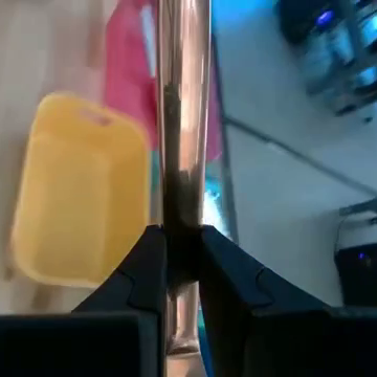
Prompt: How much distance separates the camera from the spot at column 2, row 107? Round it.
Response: The spot at column 2, row 107 sits about 0.39 metres away.

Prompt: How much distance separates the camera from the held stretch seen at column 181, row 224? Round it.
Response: The held stretch seen at column 181, row 224 sits about 0.10 metres away.

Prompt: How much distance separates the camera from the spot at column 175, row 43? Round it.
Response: The spot at column 175, row 43 sits about 0.09 metres away.

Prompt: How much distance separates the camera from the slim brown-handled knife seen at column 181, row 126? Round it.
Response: The slim brown-handled knife seen at column 181, row 126 sits about 0.10 metres away.

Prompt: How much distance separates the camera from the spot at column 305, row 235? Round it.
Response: The spot at column 305, row 235 sits about 2.51 metres away.

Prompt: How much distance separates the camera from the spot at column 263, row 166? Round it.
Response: The spot at column 263, row 166 sits about 2.44 metres away.

